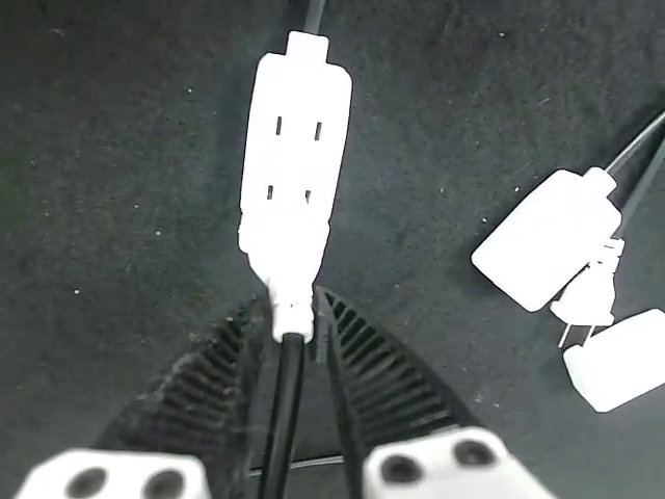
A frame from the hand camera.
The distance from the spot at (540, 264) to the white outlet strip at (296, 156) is 100 mm.
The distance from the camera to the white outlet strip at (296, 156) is 141 mm.
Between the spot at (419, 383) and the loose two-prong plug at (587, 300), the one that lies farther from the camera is the loose two-prong plug at (587, 300).
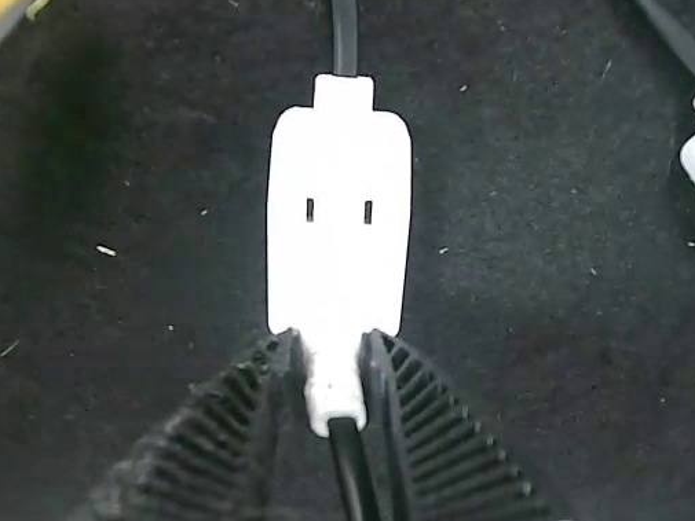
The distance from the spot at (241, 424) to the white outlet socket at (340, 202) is 54 mm.
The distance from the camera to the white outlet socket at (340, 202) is 135 mm.
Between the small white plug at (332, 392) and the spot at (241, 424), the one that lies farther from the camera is the small white plug at (332, 392).
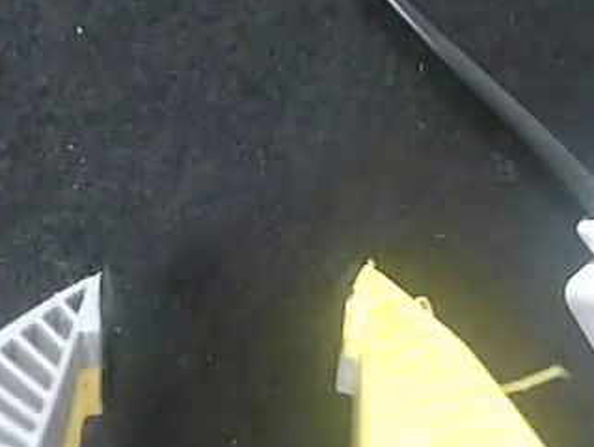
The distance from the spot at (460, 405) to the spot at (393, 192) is 64 mm.
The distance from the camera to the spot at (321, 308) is 149 mm.
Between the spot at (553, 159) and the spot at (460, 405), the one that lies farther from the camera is the spot at (553, 159).
